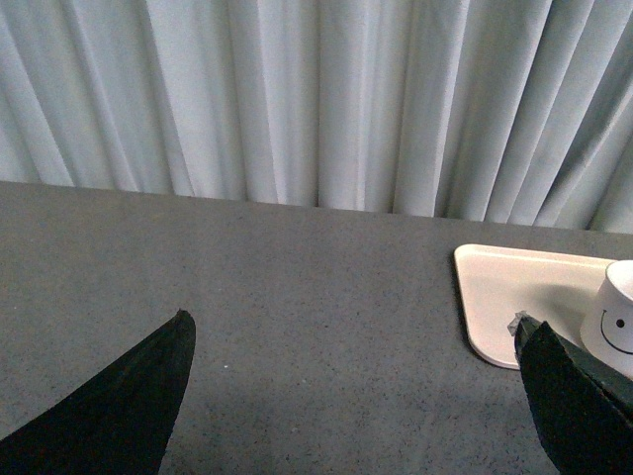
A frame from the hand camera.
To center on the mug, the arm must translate right.
